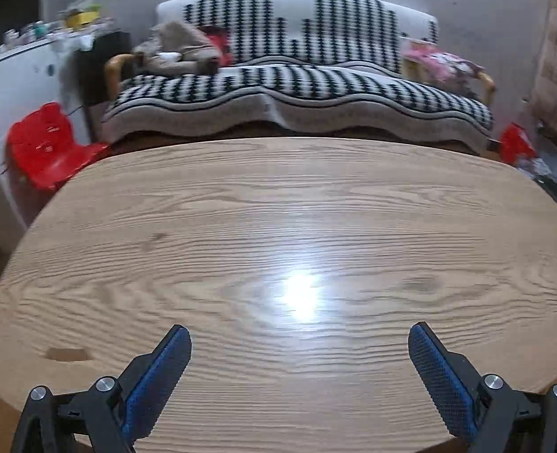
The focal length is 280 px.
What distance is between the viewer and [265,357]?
0.704ft

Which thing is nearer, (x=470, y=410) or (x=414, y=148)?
(x=470, y=410)

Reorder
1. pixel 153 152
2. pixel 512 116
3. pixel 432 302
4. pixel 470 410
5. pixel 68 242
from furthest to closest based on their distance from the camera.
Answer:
pixel 512 116 → pixel 153 152 → pixel 68 242 → pixel 432 302 → pixel 470 410

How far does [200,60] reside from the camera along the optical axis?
92.7 centimetres

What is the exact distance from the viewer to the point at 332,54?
1.20 meters

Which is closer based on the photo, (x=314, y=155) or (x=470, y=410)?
(x=470, y=410)

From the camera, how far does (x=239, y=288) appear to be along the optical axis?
0.27m

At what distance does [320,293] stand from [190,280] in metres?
0.14

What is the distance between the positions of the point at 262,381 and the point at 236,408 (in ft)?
0.10

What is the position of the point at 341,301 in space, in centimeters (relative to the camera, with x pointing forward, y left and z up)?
(25.6, -6.1, -7.3)

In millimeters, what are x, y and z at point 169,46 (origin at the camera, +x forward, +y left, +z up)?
(1008, 521, 848)

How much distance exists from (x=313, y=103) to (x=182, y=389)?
0.92 meters

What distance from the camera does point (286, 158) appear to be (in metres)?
0.47

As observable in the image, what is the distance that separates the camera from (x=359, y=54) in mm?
1196

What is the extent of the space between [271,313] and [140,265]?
0.17 m

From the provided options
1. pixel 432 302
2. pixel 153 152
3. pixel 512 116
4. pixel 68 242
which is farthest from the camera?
pixel 512 116

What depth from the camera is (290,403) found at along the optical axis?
18.4 cm

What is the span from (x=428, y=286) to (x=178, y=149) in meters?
0.50

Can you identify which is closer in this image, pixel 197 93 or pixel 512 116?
pixel 197 93

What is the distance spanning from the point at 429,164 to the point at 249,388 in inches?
20.18

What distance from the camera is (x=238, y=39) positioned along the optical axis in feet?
3.78

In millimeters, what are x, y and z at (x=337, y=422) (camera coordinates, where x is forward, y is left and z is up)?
(169, -44, -151)

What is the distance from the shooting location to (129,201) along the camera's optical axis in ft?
1.27
